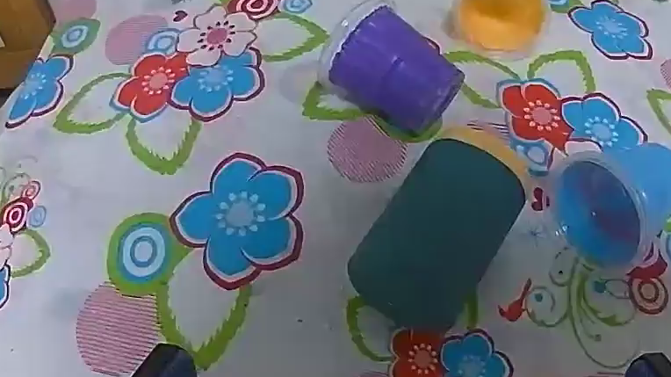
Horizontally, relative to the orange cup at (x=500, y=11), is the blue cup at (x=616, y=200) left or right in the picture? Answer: right
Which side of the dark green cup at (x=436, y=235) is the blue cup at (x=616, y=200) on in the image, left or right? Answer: right
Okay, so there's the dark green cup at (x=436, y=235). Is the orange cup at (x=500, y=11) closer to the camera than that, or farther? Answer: farther
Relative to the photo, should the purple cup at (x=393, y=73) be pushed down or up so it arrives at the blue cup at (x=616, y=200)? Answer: down
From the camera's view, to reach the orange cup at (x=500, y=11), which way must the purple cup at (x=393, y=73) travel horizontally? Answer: right
